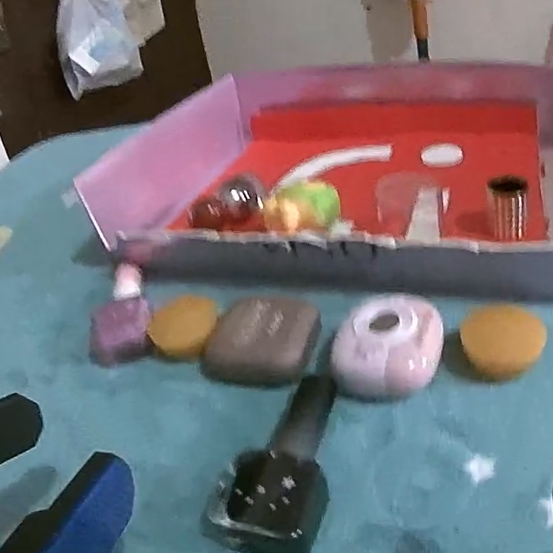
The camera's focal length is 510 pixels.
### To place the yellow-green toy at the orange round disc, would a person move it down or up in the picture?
down

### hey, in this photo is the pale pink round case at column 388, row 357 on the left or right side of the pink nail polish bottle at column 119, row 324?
right

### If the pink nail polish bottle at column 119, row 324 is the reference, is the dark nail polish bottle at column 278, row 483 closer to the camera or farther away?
closer

